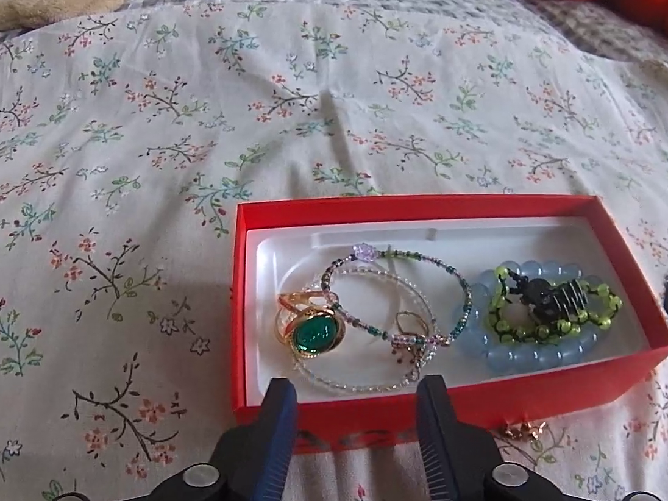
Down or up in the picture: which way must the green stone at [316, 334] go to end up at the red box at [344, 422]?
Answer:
Down
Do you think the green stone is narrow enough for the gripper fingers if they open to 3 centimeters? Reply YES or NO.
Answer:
YES
